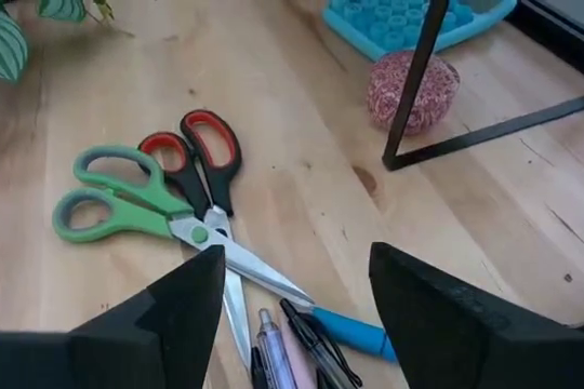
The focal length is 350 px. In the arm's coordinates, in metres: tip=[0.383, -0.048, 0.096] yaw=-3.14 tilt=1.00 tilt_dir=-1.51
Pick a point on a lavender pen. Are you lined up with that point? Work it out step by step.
Lavender pen: pixel (269, 339)
Spot straight below the gripper: (299, 339)
Offset right in the picture ≈ -0.016 m
Offset up in the picture ≈ 0.000 m
Picture right, in the arm's axes = (cos(yaw), sin(yaw)) = (cos(-3.14), sin(-3.14)) = (-1.000, -0.002)
Picture up, in the arm's axes = (-sin(yaw), cos(yaw)) = (0.002, -1.000)
Move = offset right · picture right + offset up · picture up = -0.016 · (-1.000, -0.002) + 0.000 · (0.002, -1.000) = (0.016, 0.000) m
Goal = tip + move = (0.383, -0.048) + (0.016, 0.000) = (0.399, -0.048) m
Distance to move = √(0.016² + 0.000²) = 0.016 m
Lined up (within 0.02 m)? 0.016 < 0.02, so yes
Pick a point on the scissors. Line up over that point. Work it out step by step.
Scissors: pixel (212, 210)
Spot straight below the gripper: (299, 339)
Offset right in the picture ≈ -0.054 m
Offset up in the picture ≈ 0.085 m
Picture right, in the arm's axes = (cos(yaw), sin(yaw)) = (cos(-3.14), sin(-3.14)) = (-1.000, -0.002)
Picture up, in the arm's axes = (-sin(yaw), cos(yaw)) = (0.002, -1.000)
Move = offset right · picture right + offset up · picture up = -0.054 · (-1.000, -0.002) + 0.085 · (0.002, -1.000) = (0.054, -0.085) m
Goal = tip + move = (0.383, -0.048) + (0.054, -0.085) = (0.437, -0.133) m
Distance to move = √(0.054² + (-0.085)²) = 0.101 m
Lined up already (within 0.02 m)? 0.101 ≥ 0.02, so no
